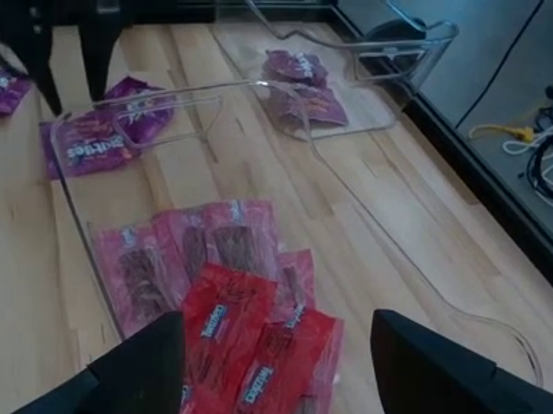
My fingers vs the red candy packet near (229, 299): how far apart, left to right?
Left by 0.8 centimetres
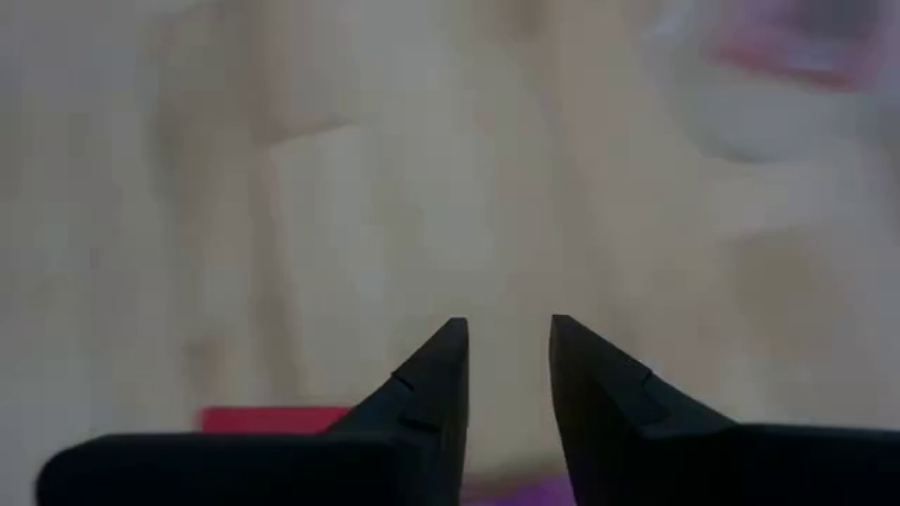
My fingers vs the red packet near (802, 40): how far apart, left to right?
Right by 13.5 centimetres
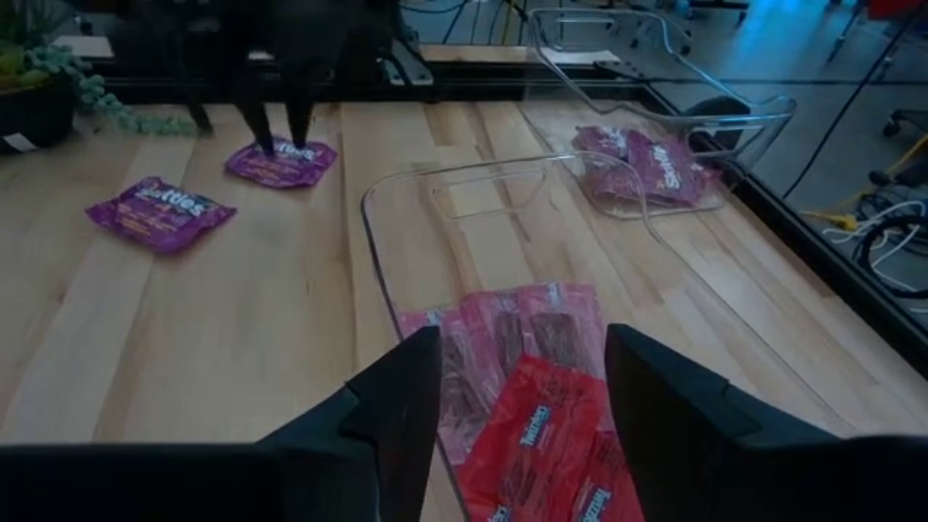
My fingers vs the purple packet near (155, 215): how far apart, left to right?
Left by 24.6 centimetres
